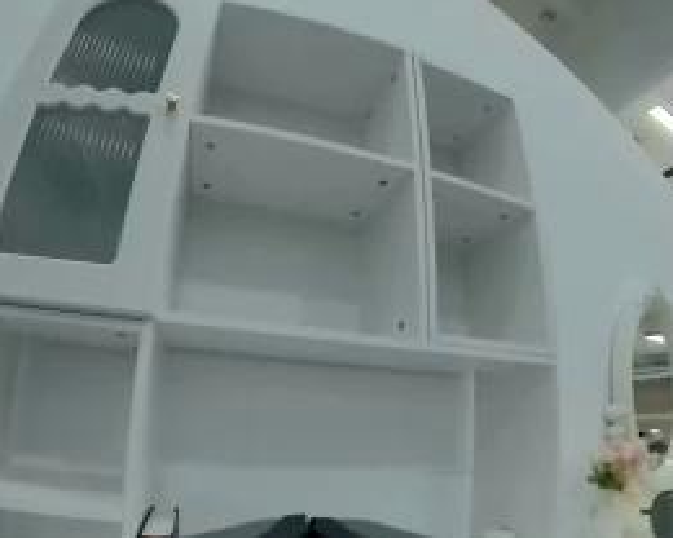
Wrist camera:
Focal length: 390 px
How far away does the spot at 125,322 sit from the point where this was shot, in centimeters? 46 centimeters
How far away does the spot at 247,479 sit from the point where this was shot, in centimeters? 67 centimeters
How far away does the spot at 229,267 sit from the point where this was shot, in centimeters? 78 centimeters
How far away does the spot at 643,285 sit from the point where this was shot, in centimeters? 128 centimeters
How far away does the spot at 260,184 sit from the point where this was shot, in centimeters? 77 centimeters
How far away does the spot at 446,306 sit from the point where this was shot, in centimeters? 94 centimeters
